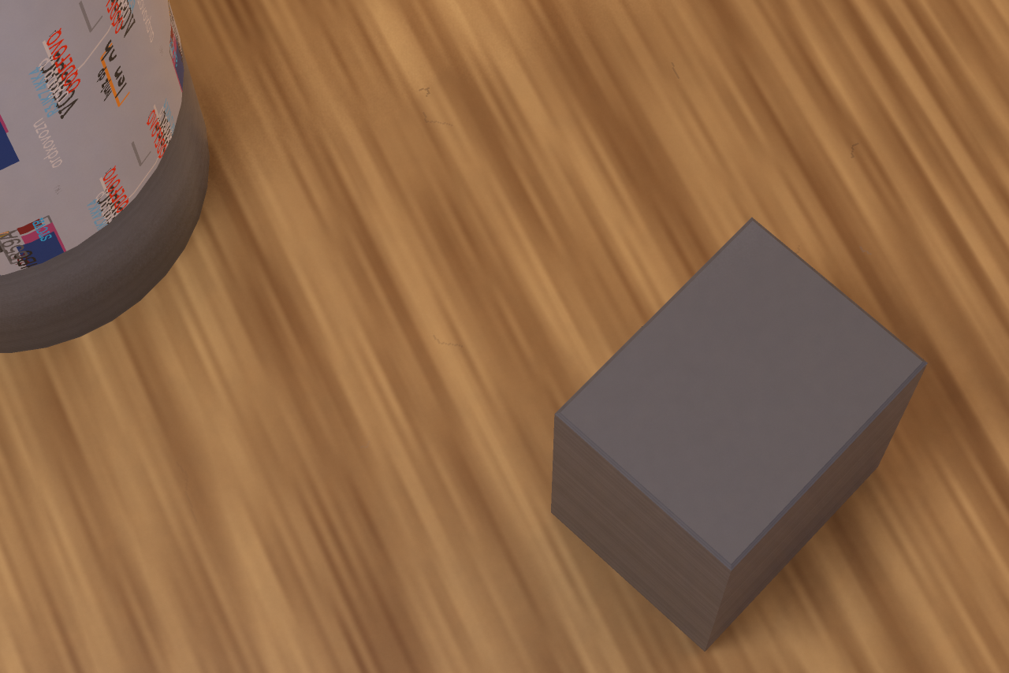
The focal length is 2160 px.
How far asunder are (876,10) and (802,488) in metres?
0.152

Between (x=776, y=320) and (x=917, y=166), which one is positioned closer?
(x=776, y=320)

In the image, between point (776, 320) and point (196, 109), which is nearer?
point (776, 320)

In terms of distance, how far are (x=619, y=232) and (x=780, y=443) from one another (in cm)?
9.8

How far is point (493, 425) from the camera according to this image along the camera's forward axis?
0.461m

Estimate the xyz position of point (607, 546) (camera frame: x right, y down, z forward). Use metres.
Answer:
(0.021, 0.043, 0.438)

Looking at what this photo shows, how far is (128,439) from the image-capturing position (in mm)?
461

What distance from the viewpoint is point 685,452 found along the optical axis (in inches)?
15.45

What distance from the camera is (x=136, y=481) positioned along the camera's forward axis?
457 millimetres

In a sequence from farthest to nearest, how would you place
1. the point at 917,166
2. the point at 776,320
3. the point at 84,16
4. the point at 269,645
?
the point at 917,166 → the point at 269,645 → the point at 776,320 → the point at 84,16

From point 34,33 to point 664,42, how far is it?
174 millimetres

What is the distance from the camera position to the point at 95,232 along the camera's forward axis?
0.435m

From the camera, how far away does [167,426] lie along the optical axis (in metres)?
0.462

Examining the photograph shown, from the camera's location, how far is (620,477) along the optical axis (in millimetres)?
394

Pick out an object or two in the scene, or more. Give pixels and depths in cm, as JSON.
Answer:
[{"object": "block", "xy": [728, 431], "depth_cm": 39.4}]

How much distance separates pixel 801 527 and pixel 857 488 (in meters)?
0.034

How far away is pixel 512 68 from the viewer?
49.3cm

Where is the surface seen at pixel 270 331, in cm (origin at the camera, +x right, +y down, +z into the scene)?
(-5.1, -0.1, 47.0)
